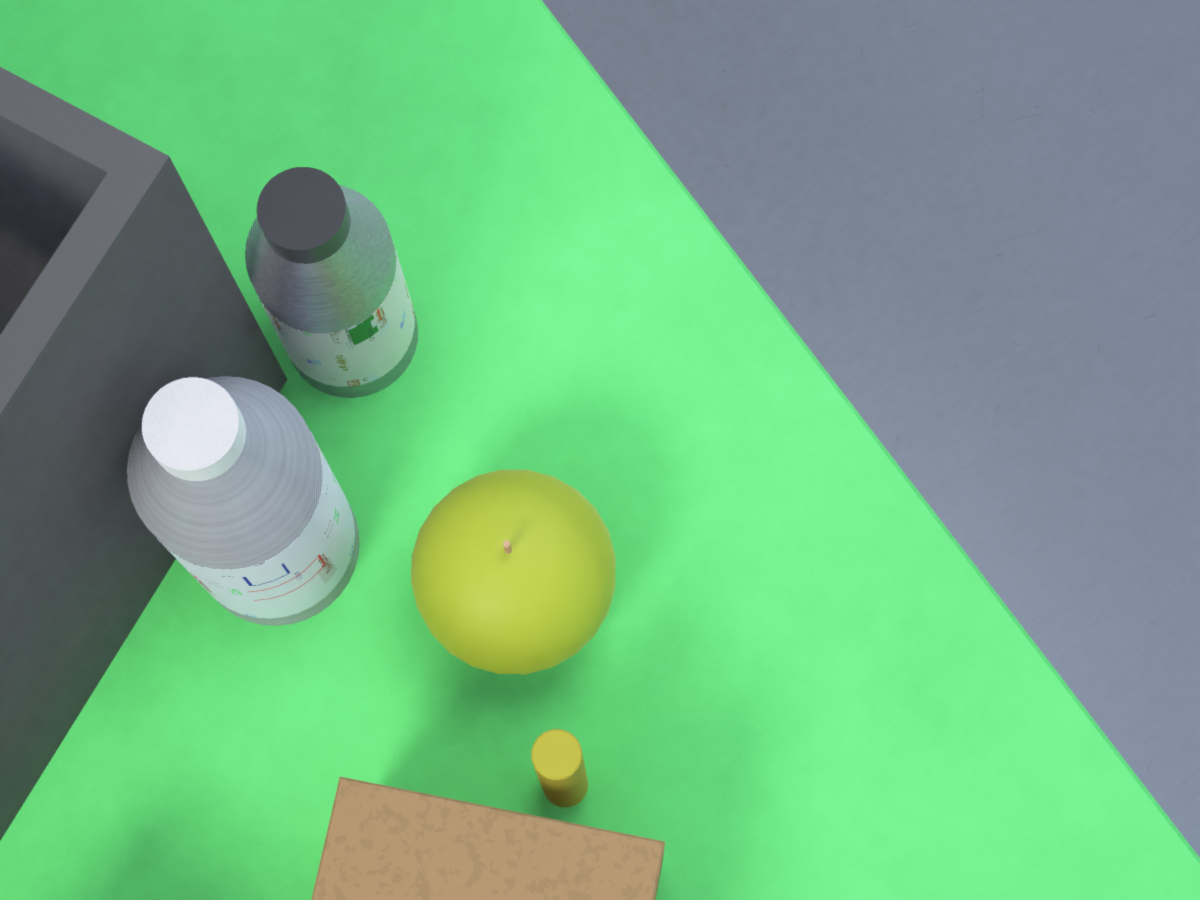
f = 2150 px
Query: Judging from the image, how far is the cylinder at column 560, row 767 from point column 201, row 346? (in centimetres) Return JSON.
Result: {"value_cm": 18.9}
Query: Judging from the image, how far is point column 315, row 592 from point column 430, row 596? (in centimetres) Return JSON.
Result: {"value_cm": 5.2}
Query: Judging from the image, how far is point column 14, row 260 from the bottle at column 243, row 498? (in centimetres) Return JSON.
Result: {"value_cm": 21.1}
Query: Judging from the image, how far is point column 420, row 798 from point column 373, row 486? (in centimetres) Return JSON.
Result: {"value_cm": 15.5}
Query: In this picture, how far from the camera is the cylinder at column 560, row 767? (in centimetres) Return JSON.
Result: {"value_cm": 71.5}
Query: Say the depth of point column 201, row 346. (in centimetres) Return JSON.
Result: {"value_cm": 73.6}
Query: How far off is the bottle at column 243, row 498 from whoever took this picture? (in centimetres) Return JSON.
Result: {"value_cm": 69.0}
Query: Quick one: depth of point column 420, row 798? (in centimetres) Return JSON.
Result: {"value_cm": 71.9}
